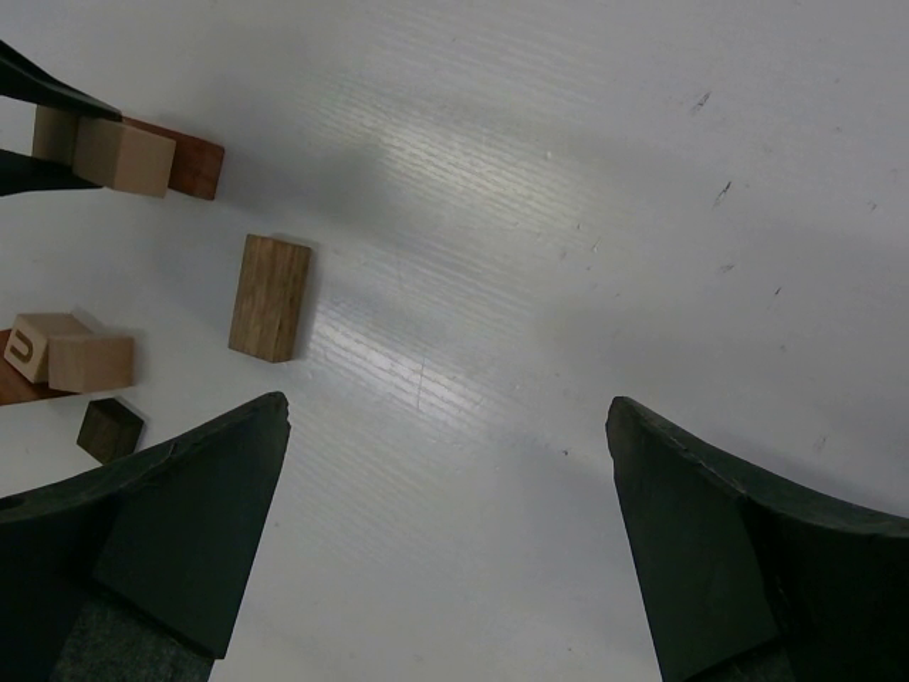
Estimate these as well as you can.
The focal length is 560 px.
Q1. How far is the tan block seen at (33, 333) from my fingertips? Measure in centimetres.
A1. 28.9 cm.

Q2. What is the projected distance from the fingertips to the tan cube seen at (54, 127) along the approach direction? Measure in centimetres.
A2. 16.2 cm.

Q3. Which direction and how far sideways to align the fingertips with the tan cube seen at (54, 127)? Measure in centimetres.
A3. Left 19.1 cm.

